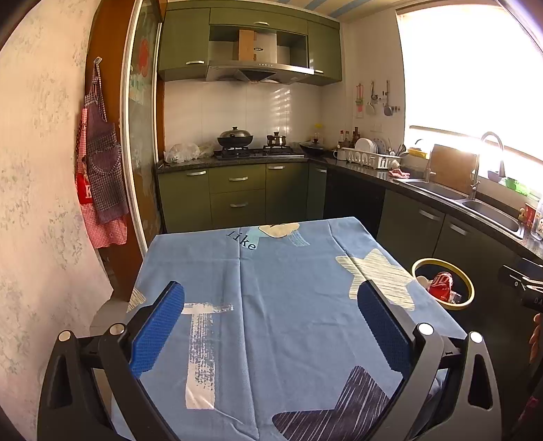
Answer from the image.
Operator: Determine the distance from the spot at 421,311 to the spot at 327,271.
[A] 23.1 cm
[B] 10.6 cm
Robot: A
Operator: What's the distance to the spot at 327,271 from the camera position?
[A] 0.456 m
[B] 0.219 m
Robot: A
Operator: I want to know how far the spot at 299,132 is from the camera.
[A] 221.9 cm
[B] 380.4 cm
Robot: A
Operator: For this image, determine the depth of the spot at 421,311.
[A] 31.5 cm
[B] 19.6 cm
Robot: A
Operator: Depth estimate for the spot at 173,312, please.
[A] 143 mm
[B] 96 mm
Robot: B
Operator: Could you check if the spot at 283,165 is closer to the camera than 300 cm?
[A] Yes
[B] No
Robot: A
